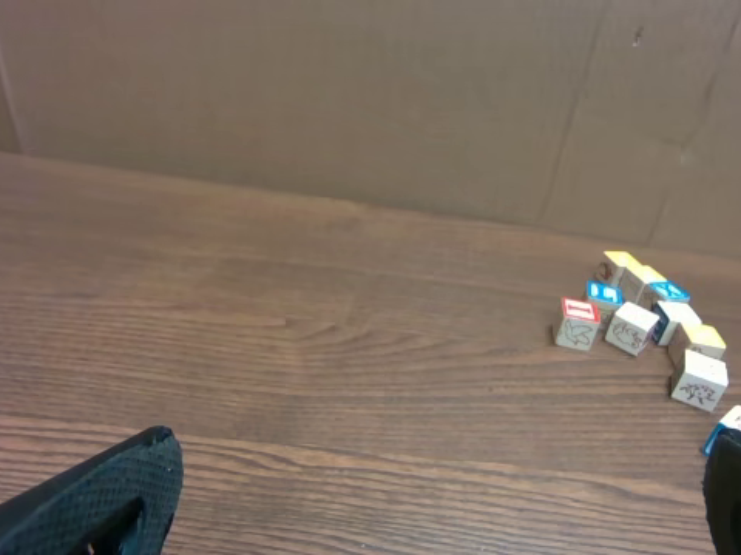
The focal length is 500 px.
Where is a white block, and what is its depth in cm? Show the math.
Position in the image: (700, 375)
Opposite edges: (691, 404), (709, 358)
Apparent size = √((709 − 691)² + (404 − 358)²) = 49 px
True size ≈ 3.7 cm
Depth = focal length × true size ÷ apparent size = 500 × 3.7 ÷ 49 = 37.8 cm
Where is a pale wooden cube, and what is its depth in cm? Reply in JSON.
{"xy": [697, 336], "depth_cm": 40.8}
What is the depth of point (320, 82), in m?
0.554
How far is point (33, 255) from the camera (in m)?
0.412
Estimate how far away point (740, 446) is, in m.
0.082
